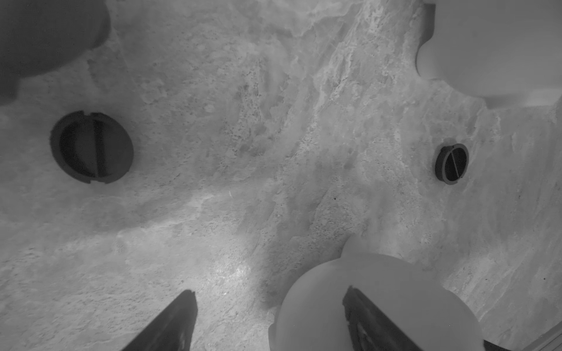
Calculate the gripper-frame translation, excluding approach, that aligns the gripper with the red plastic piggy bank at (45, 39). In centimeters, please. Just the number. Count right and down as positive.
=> [-7.1, -9.8]
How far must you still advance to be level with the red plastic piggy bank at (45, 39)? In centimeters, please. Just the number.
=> 1.2
